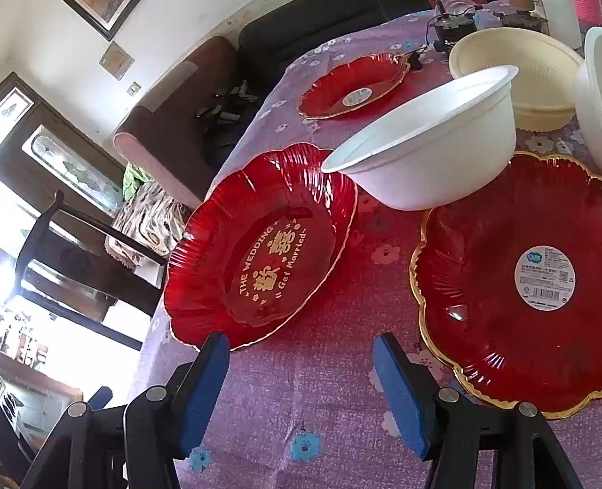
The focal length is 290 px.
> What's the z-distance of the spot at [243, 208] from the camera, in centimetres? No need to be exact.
31 centimetres.
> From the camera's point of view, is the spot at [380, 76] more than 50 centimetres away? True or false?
false
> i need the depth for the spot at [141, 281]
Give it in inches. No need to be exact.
Roughly 34 inches.
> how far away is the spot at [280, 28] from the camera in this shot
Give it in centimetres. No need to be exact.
It's 121 centimetres away.
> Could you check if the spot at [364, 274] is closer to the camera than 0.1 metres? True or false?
false
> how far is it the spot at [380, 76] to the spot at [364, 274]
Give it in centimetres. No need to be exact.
That's roughly 30 centimetres.
